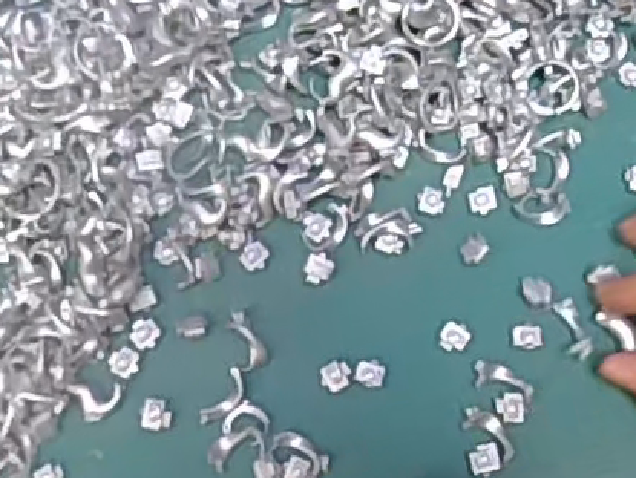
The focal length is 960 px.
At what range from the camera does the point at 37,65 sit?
335 mm

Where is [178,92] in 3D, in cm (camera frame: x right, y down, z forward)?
(-4.8, -5.1, 33.5)

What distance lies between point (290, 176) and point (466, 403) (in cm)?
9.4

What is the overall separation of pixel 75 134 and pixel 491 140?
5.59 inches

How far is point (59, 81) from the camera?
331 mm

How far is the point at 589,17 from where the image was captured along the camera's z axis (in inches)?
13.29

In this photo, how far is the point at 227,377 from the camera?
0.319 m

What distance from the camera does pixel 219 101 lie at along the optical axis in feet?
1.109

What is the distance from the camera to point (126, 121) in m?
0.335

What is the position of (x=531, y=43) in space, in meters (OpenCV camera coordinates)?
(0.076, -0.070, 0.335)

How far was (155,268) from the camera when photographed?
0.327 m

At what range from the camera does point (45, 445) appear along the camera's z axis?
31.7cm

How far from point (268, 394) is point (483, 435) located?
0.070m

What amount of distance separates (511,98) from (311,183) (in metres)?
0.075

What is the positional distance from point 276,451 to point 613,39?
184 millimetres

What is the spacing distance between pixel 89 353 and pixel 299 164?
0.091m

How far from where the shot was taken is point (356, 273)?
12.79 inches

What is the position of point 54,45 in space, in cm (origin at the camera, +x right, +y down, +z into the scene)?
(-9.2, -6.8, 33.5)
